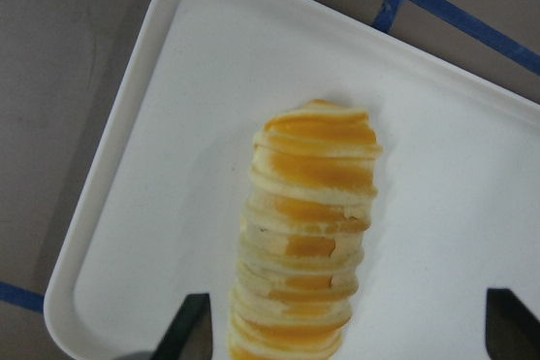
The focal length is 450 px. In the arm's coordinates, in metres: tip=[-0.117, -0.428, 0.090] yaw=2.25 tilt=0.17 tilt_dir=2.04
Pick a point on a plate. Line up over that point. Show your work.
Plate: at (500, 196)
Going straight down, the gripper lands at: (318, 243)
Offset right in the image ≈ 0.121 m
Offset up in the image ≈ 0.003 m
Image right, in the arm's axes = (cos(yaw), sin(yaw)) = (cos(2.25), sin(2.25)) = (-0.628, 0.778)
Image up, in the arm's axes = (-sin(yaw), cos(yaw)) = (-0.778, -0.628)
Move = offset right * image right + offset up * image up = 0.121 * (-0.628, 0.778) + 0.003 * (-0.778, -0.628) = (-0.078, 0.092) m
Target = tip + move = (-0.117, -0.428) + (-0.078, 0.092) = (-0.195, -0.336) m
Length of the move = sqrt((-0.078)^2 + 0.092^2) = 0.121 m
Already lined up (within 0.02 m)? 0.121 >= 0.02, so no
